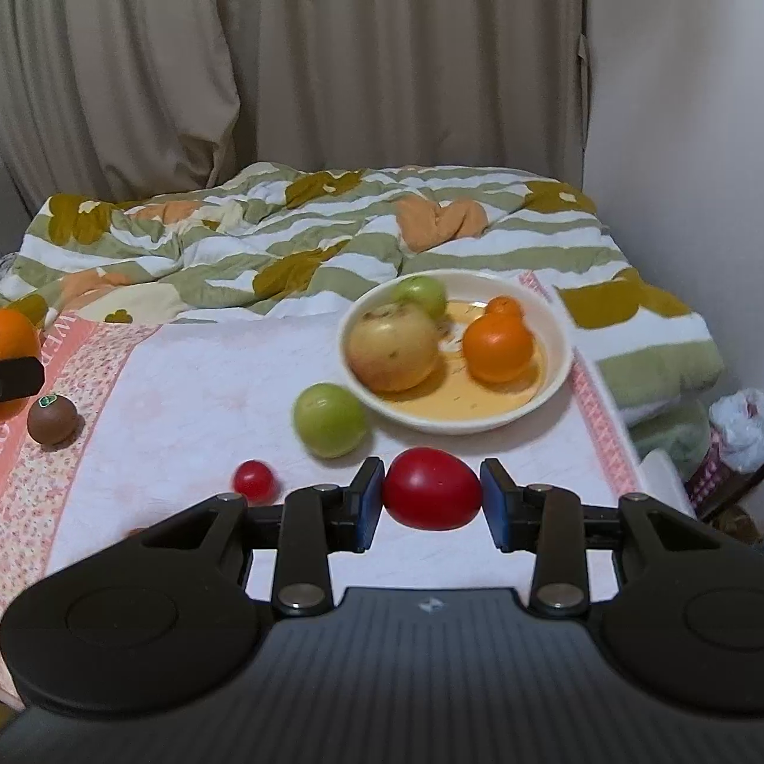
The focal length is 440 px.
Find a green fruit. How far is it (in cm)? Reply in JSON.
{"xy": [329, 419], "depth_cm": 29.9}
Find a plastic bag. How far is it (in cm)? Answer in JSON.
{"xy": [743, 417], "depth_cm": 65.1}
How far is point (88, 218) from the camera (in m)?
0.888
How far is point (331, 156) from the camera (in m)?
1.392
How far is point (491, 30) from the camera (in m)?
1.105
